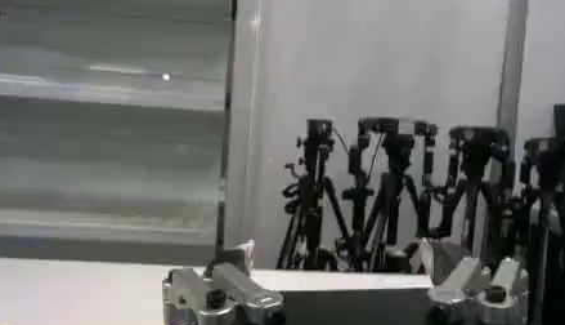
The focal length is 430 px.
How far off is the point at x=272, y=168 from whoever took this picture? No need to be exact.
About 175 centimeters

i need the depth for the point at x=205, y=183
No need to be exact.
About 156 centimeters

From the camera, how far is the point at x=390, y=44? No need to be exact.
About 174 centimeters

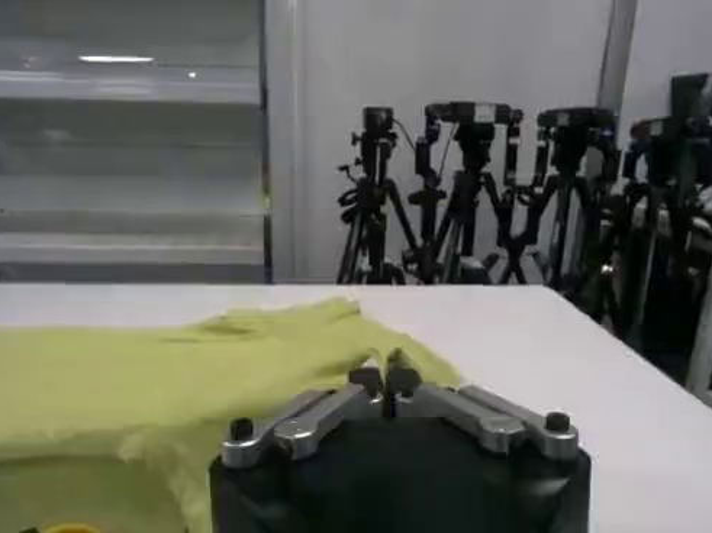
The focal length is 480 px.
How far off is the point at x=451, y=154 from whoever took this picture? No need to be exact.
About 161 centimeters

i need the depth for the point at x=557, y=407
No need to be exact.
About 39 centimeters

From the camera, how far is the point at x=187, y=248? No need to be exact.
About 115 centimeters

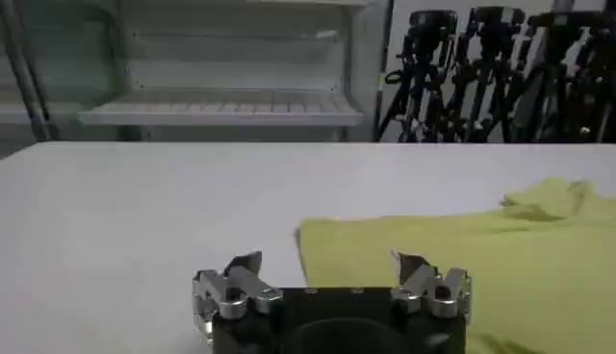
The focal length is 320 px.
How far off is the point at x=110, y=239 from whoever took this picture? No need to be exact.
About 33 centimeters

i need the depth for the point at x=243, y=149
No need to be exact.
About 58 centimeters

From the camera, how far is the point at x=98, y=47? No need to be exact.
About 116 centimeters

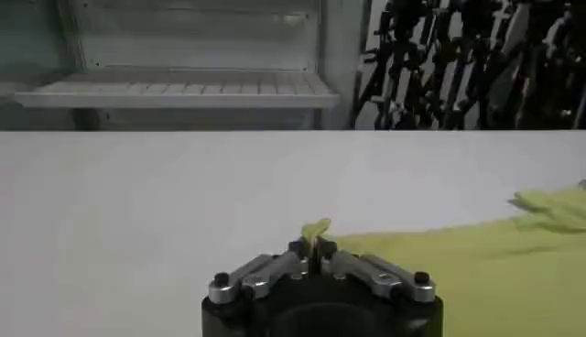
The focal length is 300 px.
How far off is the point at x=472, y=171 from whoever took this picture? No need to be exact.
About 40 centimeters

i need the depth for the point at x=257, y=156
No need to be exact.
About 41 centimeters

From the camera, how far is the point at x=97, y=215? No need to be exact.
About 28 centimeters

